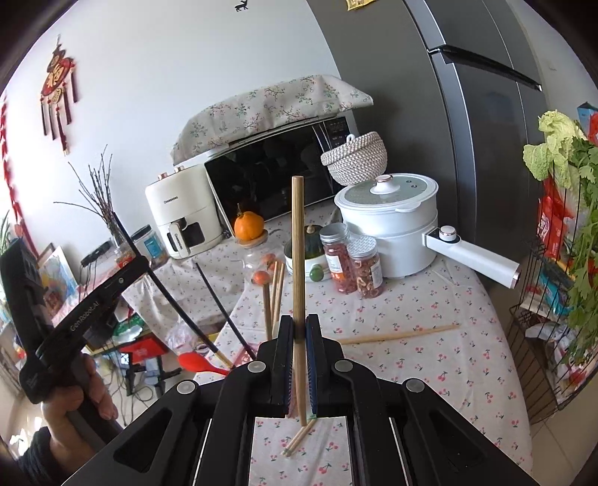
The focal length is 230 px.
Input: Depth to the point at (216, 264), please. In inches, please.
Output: The point at (216, 264) sits about 29.6 inches away.
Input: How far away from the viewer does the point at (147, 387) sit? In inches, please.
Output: Approximately 30.0 inches.
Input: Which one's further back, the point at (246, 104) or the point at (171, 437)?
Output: The point at (246, 104), by depth.
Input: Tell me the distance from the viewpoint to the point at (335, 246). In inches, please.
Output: Its depth is about 17.4 inches.
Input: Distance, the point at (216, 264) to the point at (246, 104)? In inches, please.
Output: Straight line: 20.5 inches.
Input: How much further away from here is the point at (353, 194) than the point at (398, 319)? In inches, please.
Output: by 3.8 inches
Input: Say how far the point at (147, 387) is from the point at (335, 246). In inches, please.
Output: About 40.0 inches.
